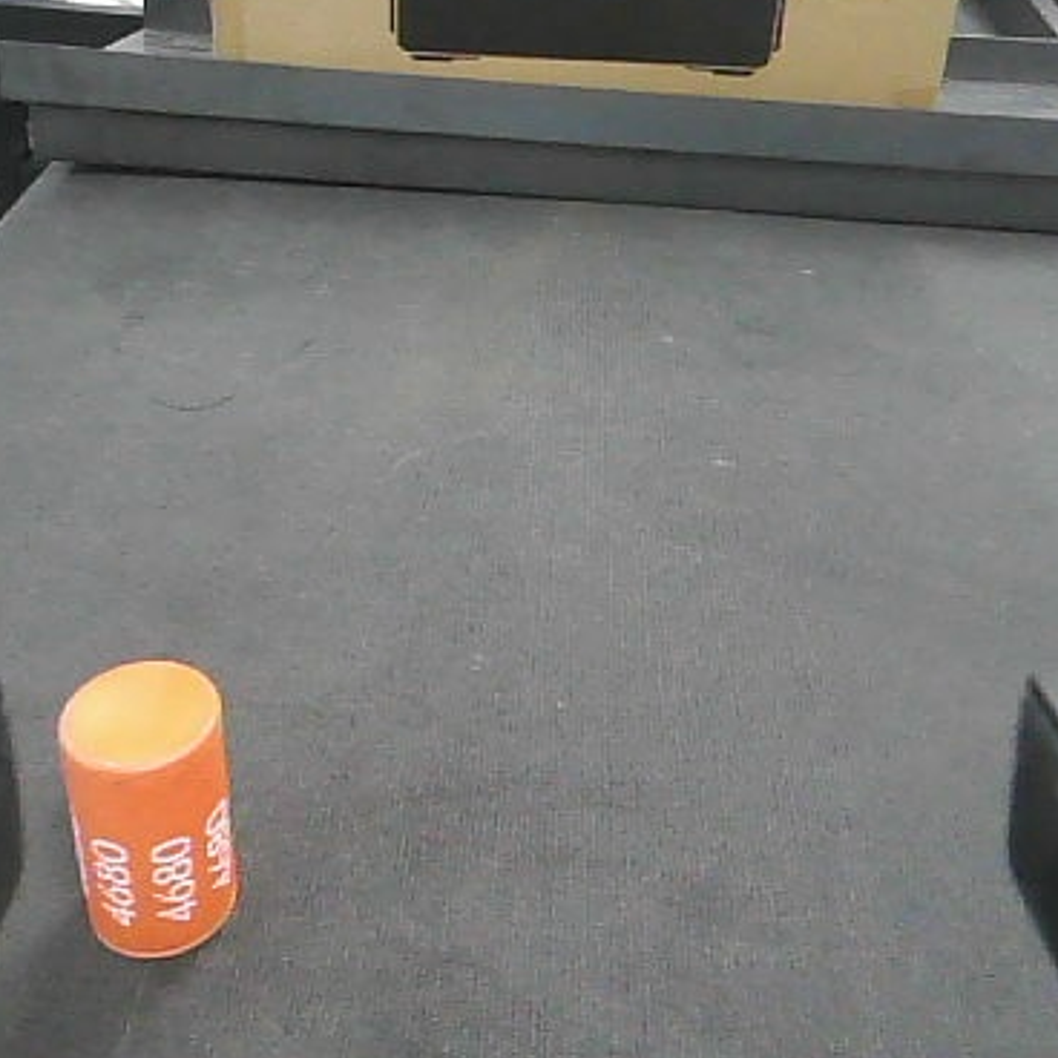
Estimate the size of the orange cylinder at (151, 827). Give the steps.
Physical span ≈ 8.7 cm
Opposite edges: (136, 662), (163, 957)
Span in pixels = √((163 − 136)² + (957 − 662)²) = 296 px
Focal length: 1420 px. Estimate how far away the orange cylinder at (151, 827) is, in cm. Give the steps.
Depth = focal length × physical span ÷ span in pixels = 1420 × 8.7 ÷ 296 = 41.7 cm
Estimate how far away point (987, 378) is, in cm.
73.4
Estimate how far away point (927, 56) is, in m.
0.873
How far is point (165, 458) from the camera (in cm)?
64.3
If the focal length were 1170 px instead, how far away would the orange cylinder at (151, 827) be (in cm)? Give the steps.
Depth = focal length × physical span ÷ span in pixels = 1170 × 8.7 ÷ 296 = 34.4 cm
